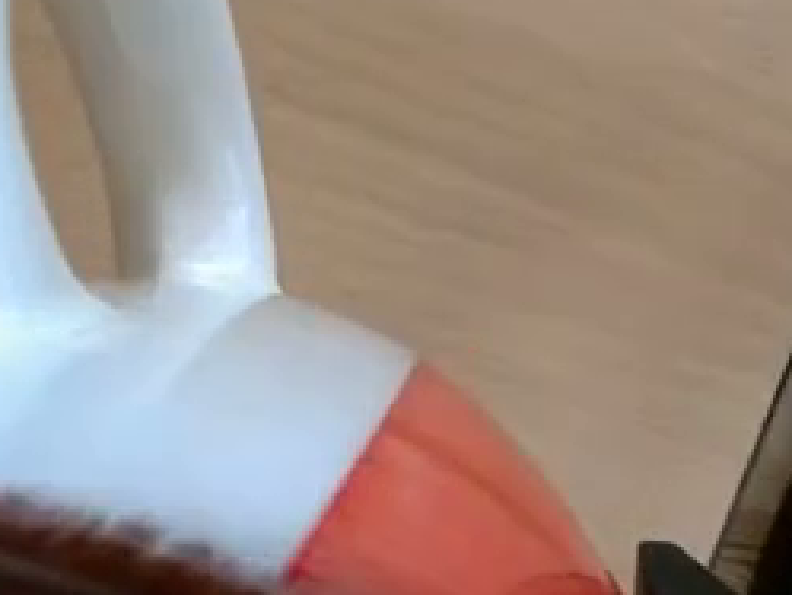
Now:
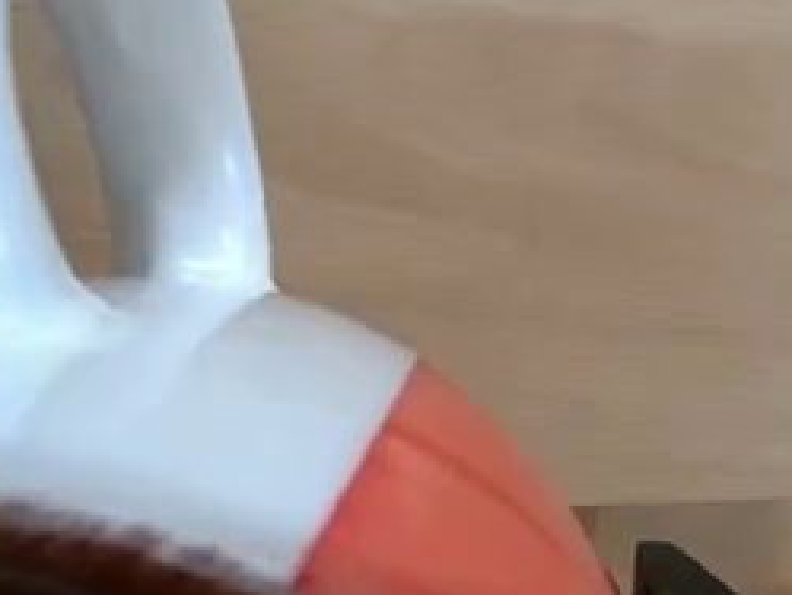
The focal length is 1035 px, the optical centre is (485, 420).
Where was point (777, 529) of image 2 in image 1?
out of view
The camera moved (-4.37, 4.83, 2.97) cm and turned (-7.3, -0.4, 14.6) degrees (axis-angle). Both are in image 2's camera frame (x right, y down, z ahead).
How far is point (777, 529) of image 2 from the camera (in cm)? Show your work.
Same point in image 1: out of view, so can't triangulate
Depth by eye ≈ 23.3 cm
